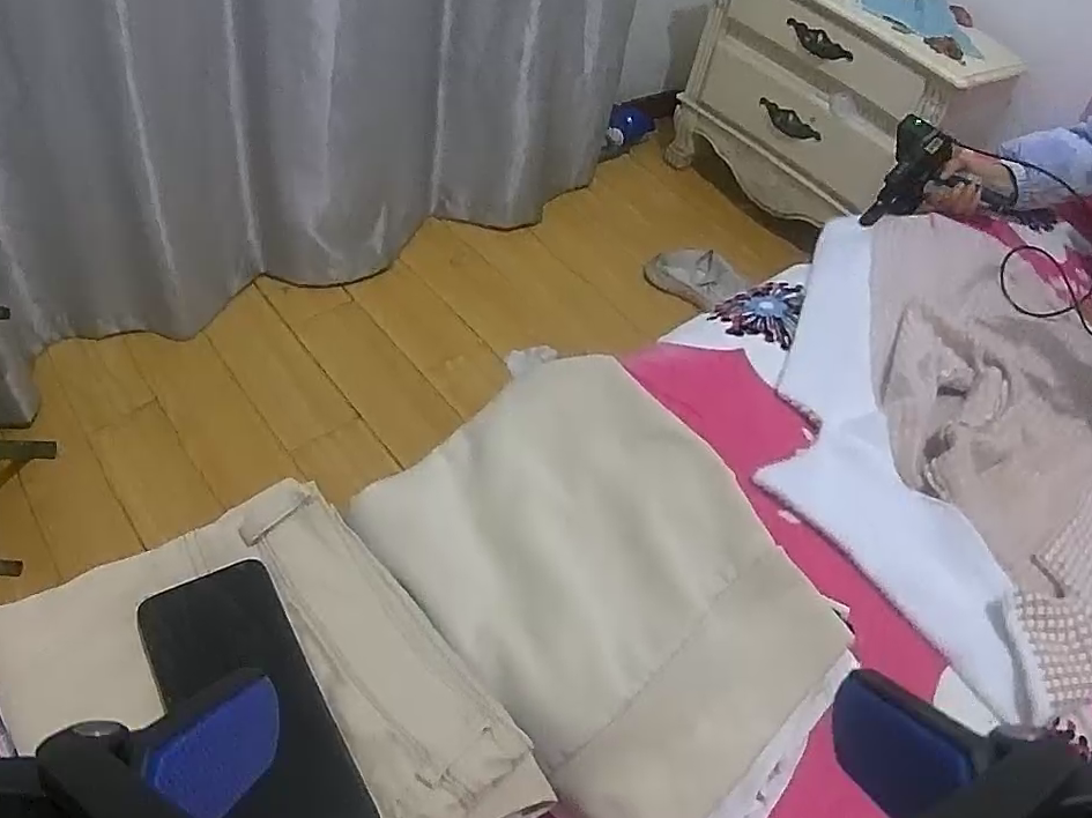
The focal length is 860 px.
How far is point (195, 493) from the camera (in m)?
1.19
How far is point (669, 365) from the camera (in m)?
0.78
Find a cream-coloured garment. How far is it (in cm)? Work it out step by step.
Pixel: (595, 564)
Edges: (475, 417), (745, 775)
Size in the image = √((745 - 475)² + (775 - 417)²) = 448 px
Real size ≈ 30.0 cm
Depth = focal length × real size / size in the image = 860 × 30.0 / 448 = 57.6 cm
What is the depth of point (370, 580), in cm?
45.0
